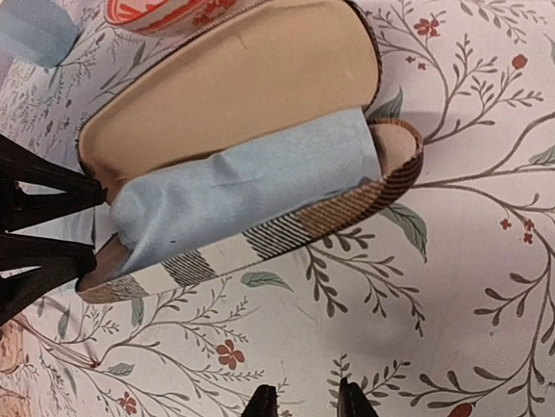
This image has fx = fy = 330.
If the image is split into two equal columns numbered 0 and 1 from the right, which holds the light-blue cloth seen at column 178, row 209, column 1 or column 0?
1) column 1
2) column 0
-> 1
Should the camera swing right or left to carry the light-blue cloth seen at column 178, row 209 away from the centre of the view?
1) left
2) right
-> 2
